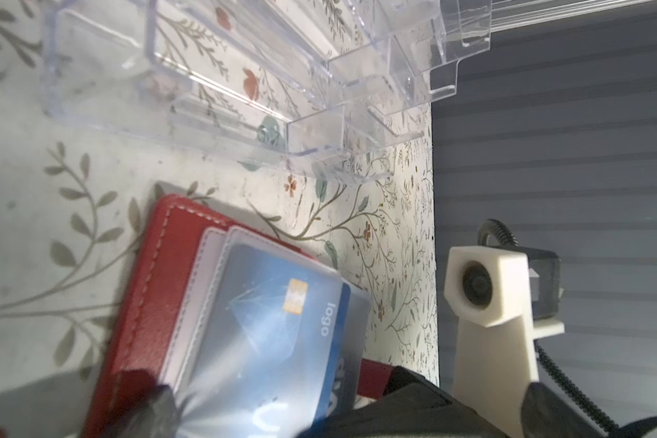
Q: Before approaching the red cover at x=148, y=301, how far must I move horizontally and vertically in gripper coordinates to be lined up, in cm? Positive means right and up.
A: [-5.0, 2.6]
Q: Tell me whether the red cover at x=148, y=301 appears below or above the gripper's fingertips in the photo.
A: above
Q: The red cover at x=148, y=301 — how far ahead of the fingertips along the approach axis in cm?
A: 0.7
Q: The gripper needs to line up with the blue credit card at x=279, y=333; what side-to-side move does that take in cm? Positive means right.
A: -2.3
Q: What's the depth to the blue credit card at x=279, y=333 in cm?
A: 12.1
